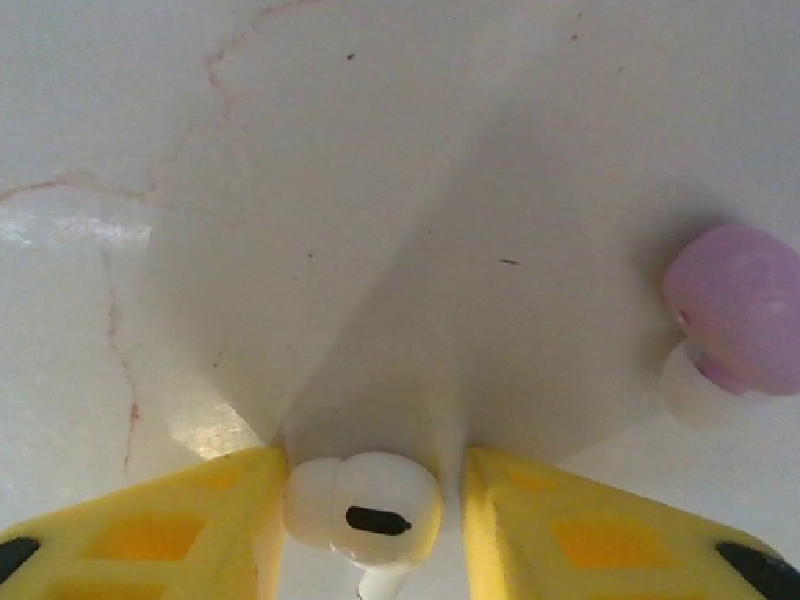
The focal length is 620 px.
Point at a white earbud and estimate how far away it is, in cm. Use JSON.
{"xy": [370, 506], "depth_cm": 8.5}
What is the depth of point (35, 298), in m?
0.077
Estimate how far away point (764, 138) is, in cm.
6.7
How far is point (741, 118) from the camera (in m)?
0.066
